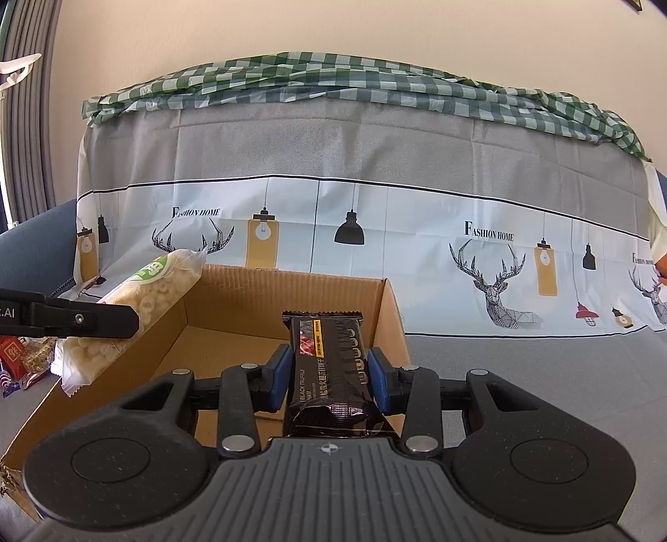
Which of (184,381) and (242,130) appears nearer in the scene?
(184,381)

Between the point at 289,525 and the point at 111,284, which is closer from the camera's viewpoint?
the point at 289,525

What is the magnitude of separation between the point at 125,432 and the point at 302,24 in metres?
0.848

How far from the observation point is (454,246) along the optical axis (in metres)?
0.573

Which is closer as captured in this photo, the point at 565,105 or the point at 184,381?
the point at 184,381

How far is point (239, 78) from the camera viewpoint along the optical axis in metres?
0.504

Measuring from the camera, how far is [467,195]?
0.567m

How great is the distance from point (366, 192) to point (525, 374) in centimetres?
41.7

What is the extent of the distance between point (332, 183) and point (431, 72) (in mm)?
406

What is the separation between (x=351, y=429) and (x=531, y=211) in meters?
0.665

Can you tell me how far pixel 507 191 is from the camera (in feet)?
1.843

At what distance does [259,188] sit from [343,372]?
0.501 meters

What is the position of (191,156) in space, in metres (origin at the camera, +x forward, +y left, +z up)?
(0.561, 0.281, 0.249)

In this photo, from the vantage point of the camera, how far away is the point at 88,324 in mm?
115

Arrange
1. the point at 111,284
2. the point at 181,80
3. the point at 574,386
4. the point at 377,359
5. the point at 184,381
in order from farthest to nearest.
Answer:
the point at 111,284, the point at 181,80, the point at 574,386, the point at 377,359, the point at 184,381

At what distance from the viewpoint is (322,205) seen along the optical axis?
0.569m

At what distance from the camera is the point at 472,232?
1.876 feet

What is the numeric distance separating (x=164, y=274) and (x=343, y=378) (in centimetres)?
13.1

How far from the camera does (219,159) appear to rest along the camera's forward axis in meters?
0.562

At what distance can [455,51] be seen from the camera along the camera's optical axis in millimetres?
588

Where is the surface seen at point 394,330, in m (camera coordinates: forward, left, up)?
(0.288, -0.061, -0.049)

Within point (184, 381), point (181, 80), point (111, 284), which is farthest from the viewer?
point (111, 284)

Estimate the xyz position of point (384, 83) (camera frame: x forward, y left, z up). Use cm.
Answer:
(51.6, -10.7, 37.8)
